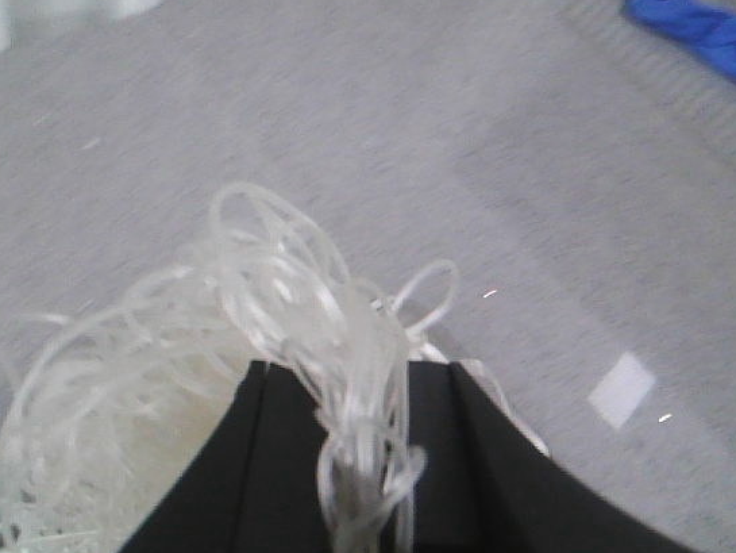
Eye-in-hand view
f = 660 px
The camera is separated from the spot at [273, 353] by 12 cm.
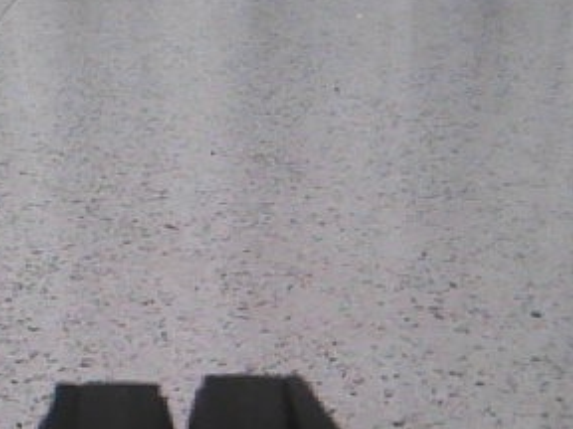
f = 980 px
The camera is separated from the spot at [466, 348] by 30 cm.
